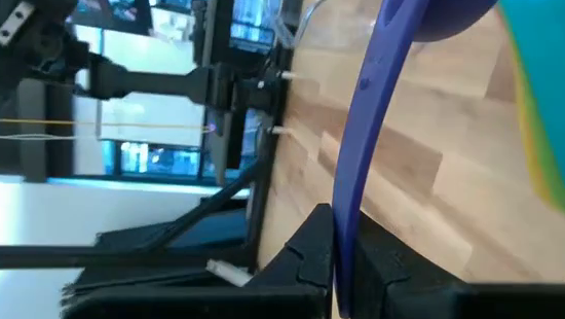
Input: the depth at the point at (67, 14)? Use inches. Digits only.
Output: 12.6
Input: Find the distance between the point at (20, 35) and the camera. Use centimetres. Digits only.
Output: 31.4
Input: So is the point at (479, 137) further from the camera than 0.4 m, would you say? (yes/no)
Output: no
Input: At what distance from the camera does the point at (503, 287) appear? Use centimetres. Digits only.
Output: 3.4
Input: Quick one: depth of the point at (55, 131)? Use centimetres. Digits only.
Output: 323.0
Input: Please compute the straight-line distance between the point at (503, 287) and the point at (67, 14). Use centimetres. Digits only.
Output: 39.0
